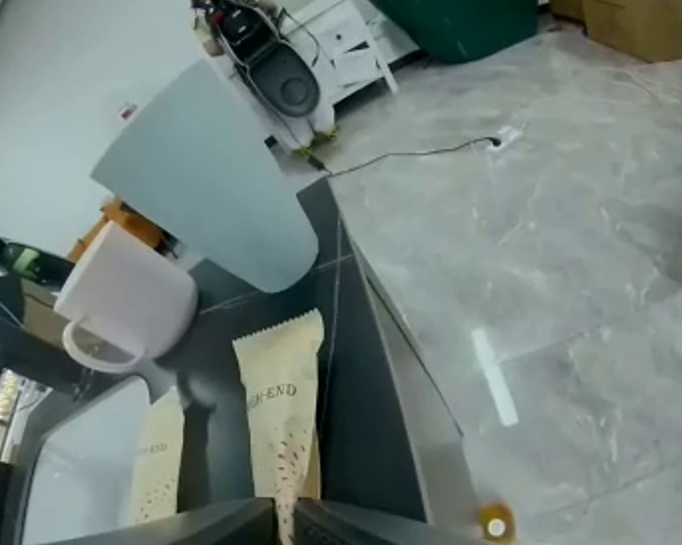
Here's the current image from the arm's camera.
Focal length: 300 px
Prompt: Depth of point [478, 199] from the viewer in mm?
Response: About 1204 mm.

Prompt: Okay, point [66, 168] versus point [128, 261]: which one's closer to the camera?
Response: That would be point [128, 261].

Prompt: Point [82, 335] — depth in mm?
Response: I'd estimate 164 mm.

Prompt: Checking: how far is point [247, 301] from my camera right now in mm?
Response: About 198 mm from the camera.

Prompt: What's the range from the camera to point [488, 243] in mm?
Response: Maybe 1059 mm.

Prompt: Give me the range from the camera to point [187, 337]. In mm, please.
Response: It's 209 mm away.

